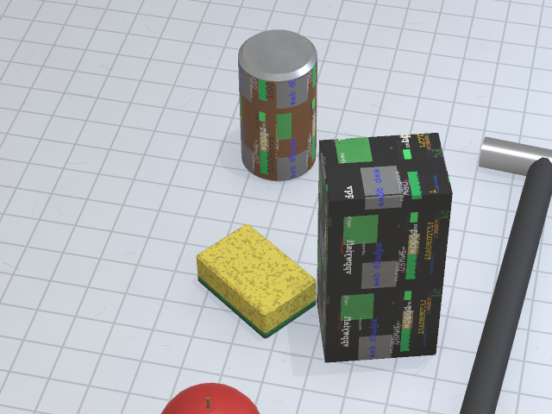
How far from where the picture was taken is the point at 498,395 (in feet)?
3.701

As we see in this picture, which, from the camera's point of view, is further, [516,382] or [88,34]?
[88,34]

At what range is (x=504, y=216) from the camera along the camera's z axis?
128.3 cm

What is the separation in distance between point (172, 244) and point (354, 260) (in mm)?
225

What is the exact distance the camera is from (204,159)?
4.384ft

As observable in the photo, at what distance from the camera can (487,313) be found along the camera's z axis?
1.188 metres

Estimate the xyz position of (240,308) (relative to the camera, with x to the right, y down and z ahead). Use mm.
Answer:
(-28, 80, 1196)

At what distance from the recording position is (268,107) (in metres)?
1.251

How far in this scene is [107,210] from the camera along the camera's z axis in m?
1.293

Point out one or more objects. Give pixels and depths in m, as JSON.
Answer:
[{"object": "sponge", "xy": [256, 280], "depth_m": 1.192}]

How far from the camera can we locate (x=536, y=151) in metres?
1.301

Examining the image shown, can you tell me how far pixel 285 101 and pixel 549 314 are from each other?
10.86 inches

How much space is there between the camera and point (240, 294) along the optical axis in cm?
118.4

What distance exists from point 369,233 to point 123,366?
0.235 metres

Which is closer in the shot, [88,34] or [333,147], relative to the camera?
[333,147]

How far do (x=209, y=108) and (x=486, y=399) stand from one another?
16.41 inches

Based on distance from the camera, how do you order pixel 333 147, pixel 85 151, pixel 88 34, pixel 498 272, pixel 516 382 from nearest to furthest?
pixel 333 147 → pixel 516 382 → pixel 498 272 → pixel 85 151 → pixel 88 34

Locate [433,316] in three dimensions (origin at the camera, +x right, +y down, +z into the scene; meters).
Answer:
(0.119, 0.083, 1.143)
